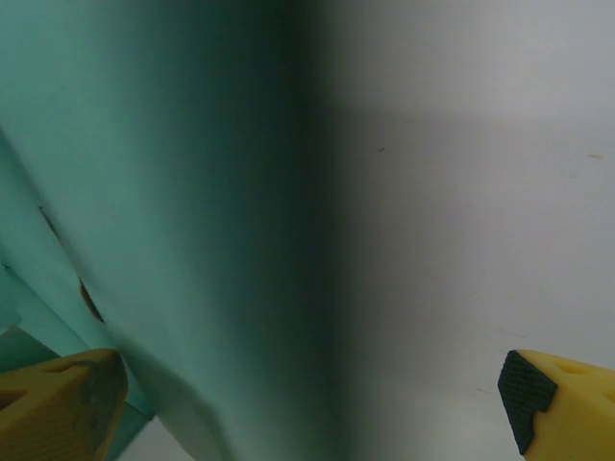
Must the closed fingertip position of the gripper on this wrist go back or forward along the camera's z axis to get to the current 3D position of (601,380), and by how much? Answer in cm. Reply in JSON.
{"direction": "back", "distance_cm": 2.0}

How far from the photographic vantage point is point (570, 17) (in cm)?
28.7

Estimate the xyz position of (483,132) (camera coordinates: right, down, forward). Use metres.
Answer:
(0.117, -0.066, 0.251)

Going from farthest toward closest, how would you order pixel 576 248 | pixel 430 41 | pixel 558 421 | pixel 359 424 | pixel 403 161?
pixel 430 41, pixel 403 161, pixel 576 248, pixel 359 424, pixel 558 421

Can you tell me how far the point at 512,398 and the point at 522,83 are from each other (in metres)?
0.25

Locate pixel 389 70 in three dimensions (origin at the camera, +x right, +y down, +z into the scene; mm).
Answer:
(62, -123, 289)

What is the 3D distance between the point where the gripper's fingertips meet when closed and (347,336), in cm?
11.5

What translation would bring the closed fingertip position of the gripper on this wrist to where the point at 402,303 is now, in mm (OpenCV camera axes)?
(51, 6, 115)

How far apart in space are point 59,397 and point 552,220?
242mm

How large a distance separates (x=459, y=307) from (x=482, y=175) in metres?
0.09

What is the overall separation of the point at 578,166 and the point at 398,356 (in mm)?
164

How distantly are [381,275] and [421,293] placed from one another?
2.4 cm

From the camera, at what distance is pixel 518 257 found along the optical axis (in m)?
0.21

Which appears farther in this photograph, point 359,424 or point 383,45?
point 383,45

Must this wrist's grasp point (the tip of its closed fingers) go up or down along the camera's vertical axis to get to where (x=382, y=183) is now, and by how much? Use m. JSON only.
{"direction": "up", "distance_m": 0.066}

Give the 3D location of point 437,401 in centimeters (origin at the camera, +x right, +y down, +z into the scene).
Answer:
(6.3, 8.5, 18.5)

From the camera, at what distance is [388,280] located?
0.708 ft

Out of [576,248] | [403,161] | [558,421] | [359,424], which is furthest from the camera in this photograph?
[403,161]

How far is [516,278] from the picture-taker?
20.6 centimetres

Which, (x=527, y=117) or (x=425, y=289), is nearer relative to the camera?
(x=425, y=289)

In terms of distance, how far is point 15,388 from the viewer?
7.2 cm

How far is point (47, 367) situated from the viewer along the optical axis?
0.08 m

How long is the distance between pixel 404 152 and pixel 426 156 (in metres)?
0.01

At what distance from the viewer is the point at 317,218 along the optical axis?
0.787 ft

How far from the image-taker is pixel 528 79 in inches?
10.47

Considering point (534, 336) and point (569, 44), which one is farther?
point (569, 44)

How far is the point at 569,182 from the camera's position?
22.6 cm
